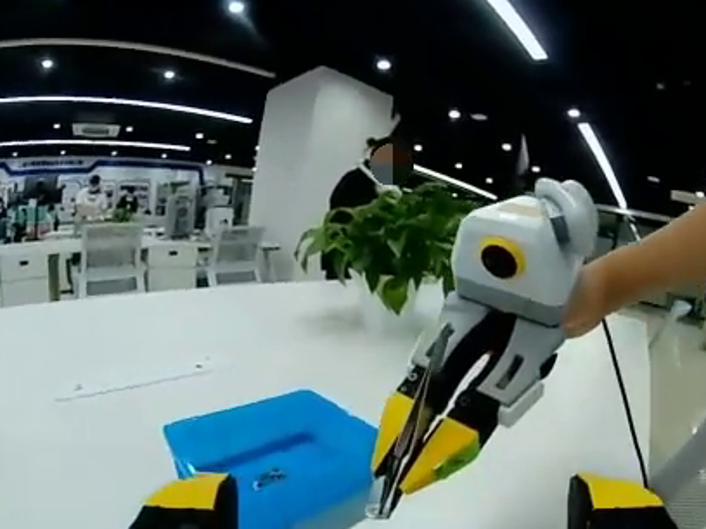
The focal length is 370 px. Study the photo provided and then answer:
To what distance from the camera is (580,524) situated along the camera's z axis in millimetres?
66

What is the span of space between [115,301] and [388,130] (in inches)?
144.89

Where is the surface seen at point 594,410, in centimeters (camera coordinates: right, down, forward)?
(37.3, 21.9, 44.3)

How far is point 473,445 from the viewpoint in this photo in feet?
0.528

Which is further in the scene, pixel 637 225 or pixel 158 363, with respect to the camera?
pixel 637 225

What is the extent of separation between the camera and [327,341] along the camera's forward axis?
28.00 inches

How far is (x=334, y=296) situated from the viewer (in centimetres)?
117.1

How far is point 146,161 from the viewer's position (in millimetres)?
5174

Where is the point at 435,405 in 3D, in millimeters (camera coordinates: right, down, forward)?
(47, 81, 197)

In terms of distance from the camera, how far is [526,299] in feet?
0.632

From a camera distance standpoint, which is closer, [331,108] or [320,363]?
[320,363]

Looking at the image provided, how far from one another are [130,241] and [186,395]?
222.5cm

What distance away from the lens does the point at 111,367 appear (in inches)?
18.23

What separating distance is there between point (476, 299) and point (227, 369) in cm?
42.9

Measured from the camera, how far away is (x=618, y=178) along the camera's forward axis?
4.336 metres

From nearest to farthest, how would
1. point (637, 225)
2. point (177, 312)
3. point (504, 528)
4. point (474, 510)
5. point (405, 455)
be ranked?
point (405, 455) < point (504, 528) < point (474, 510) < point (177, 312) < point (637, 225)

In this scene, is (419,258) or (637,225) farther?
(637,225)

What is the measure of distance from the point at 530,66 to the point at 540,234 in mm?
3654

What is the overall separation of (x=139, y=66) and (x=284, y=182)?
2.598m

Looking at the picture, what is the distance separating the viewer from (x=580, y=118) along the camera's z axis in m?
3.377

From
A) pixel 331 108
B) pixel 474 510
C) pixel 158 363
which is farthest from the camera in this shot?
pixel 331 108

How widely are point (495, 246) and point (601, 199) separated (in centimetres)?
585.6

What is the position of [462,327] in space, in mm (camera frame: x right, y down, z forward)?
(69, 39, 220)
